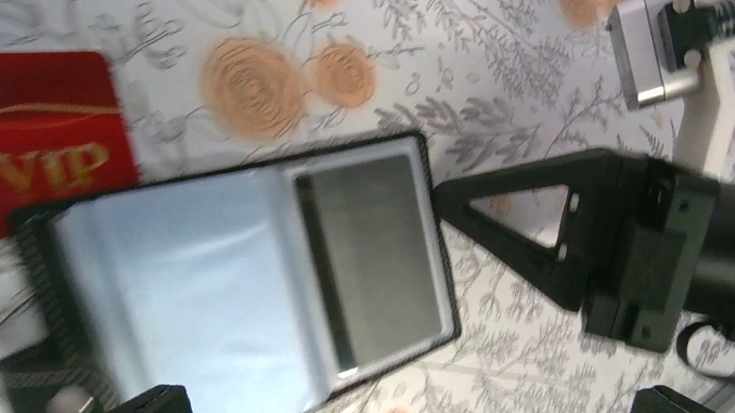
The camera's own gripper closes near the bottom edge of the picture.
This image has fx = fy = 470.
Q1. Please tell me if, in the camera image, the end effector must shift up or down to be aimed at the red card near (36, 147).
a. up b. down
A1. a

Q2. How far must the jaws travel forward to reach the level of the black card holder near (52, 366)?
a. 1.0 inches b. 2.0 inches
A2. a

Q3. What's the along-axis gap between the gripper tips and the red card near (36, 147)?
a. 1.2 inches b. 5.9 inches c. 2.7 inches d. 12.8 inches
A3. c

Q4. How far left/right must the TCP travel to sit in line with the black card holder near (52, 366)?
a. left by 3.8 inches b. right by 3.8 inches
A4. a

